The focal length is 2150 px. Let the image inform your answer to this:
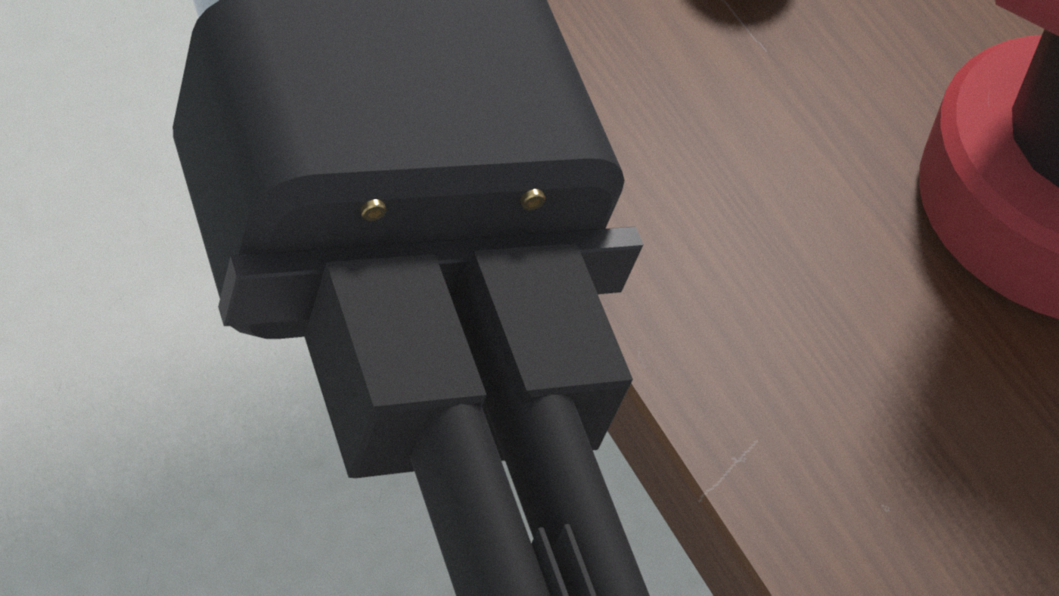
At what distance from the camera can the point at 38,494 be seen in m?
1.698

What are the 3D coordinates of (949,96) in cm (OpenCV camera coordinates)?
(13.5, -6.5, 69.3)

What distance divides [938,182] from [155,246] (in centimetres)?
127.2

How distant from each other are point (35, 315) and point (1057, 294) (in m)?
1.280

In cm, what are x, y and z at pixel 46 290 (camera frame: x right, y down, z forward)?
(-41.0, -0.7, 182.9)

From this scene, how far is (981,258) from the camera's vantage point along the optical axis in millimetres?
677

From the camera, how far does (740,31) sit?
75.0 cm

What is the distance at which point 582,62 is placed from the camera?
0.730 m

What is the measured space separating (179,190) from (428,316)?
1.534 m

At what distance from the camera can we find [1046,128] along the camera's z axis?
2.170 feet

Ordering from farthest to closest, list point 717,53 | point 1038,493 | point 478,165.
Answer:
point 717,53 > point 1038,493 > point 478,165

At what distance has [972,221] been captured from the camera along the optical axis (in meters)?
0.673

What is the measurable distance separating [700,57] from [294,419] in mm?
1081

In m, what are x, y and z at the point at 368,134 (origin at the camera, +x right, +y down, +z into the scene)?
(-0.032, -0.032, 0.424)

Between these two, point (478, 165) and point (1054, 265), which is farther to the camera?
point (1054, 265)

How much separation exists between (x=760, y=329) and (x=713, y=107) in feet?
0.315

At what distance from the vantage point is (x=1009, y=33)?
766 mm

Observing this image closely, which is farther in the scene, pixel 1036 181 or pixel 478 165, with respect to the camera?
pixel 1036 181

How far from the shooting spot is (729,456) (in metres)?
0.631

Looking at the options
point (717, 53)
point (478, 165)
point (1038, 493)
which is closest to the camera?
point (478, 165)

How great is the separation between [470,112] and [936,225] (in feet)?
0.965

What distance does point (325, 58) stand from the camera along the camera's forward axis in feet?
1.425
